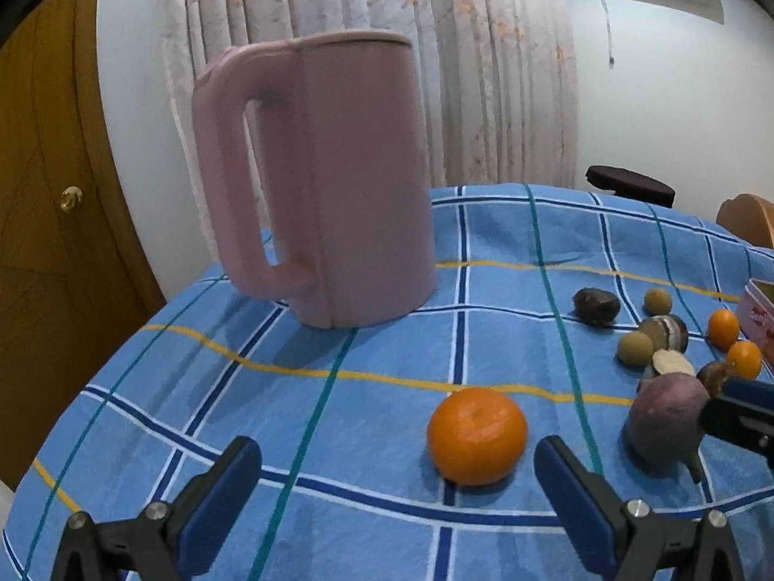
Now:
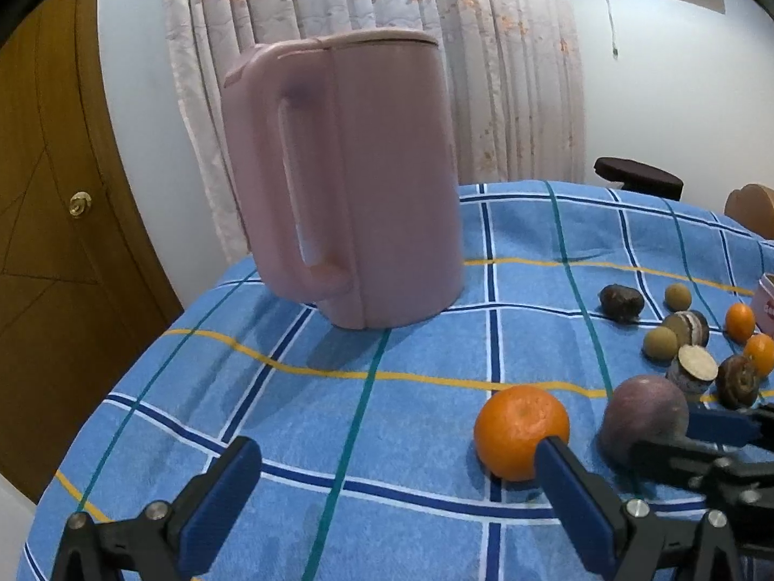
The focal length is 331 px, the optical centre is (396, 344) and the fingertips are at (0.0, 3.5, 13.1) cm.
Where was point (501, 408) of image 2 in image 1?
[453, 410]
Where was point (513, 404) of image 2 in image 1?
[466, 407]
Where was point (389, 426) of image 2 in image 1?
[346, 426]
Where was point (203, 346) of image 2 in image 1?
[175, 341]
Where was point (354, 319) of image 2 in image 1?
[320, 318]
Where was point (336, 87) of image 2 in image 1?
[304, 89]
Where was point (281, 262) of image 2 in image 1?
[243, 262]
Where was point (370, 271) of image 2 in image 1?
[337, 271]
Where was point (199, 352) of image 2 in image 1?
[170, 347]
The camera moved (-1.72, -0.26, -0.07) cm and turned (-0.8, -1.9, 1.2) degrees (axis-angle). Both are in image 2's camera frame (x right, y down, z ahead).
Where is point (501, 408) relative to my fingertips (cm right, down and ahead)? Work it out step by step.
In image 1: (453, 410)
Lens distortion: too large to triangulate
Estimated depth ≈ 14.5 cm
Right of the camera ≈ 4.9 cm
Down from the camera ≈ 2.9 cm
Offset = (right, down, depth) - fingertips = (4.9, 2.9, 14.5) - (0.0, 3.5, 13.1) = (4.9, -0.6, 1.4) cm
Between the fingers? maybe
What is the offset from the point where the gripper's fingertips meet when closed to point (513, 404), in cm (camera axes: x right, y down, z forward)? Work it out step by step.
In image 1: (466, 407)
Lens distortion: too large to triangulate
Estimated depth ≈ 14.5 cm
Right of the camera ≈ 5.5 cm
Down from the camera ≈ 2.8 cm
Offset = (right, down, depth) - fingertips = (5.5, 2.8, 14.5) - (0.0, 3.5, 13.1) = (5.5, -0.7, 1.4) cm
Between the fingers? no
